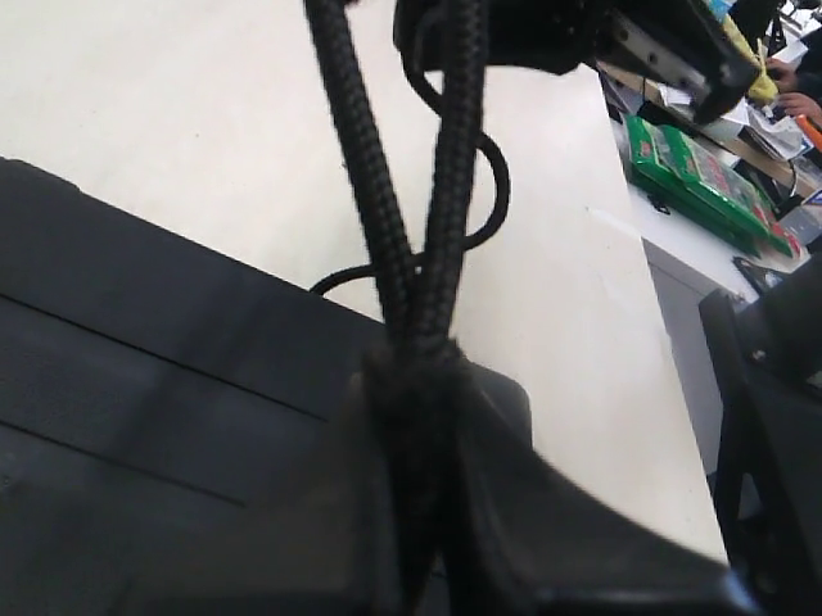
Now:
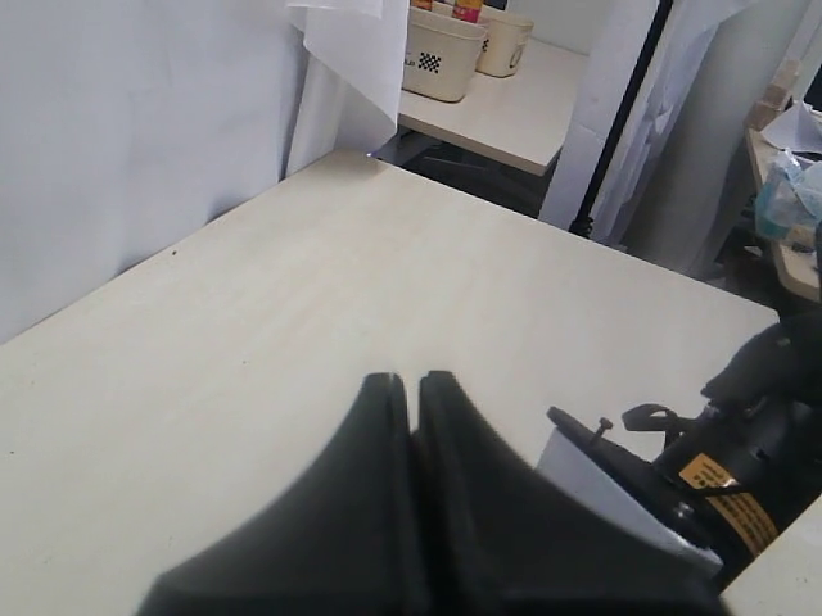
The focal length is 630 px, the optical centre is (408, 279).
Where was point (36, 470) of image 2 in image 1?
out of view
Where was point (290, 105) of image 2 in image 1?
out of view
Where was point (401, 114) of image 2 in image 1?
out of view
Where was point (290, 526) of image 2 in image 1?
on the gripper
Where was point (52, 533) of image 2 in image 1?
out of view
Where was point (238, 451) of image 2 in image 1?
[47, 40]
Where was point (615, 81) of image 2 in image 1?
out of view
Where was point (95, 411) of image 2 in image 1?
out of view
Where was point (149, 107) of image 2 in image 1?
out of view
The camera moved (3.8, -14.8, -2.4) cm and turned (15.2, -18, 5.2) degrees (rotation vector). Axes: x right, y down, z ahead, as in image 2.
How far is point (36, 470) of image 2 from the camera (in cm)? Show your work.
In image 1: out of view, so can't triangulate
Estimated depth ≈ 43.2 cm
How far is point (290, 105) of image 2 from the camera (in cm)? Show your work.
In image 1: out of view, so can't triangulate
Estimated depth ≈ 82.9 cm
